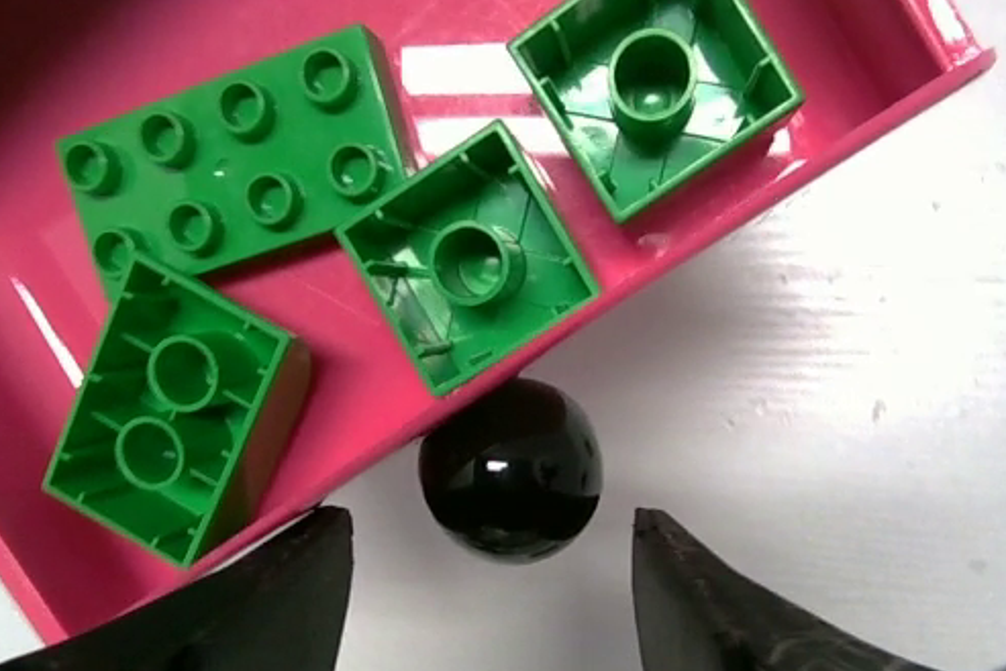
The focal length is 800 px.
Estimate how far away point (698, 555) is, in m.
0.115
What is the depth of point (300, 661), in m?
0.117
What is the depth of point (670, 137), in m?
0.122
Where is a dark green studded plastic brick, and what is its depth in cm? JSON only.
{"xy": [254, 162], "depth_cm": 14.2}
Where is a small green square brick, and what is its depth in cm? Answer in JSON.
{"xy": [480, 276], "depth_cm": 13.3}
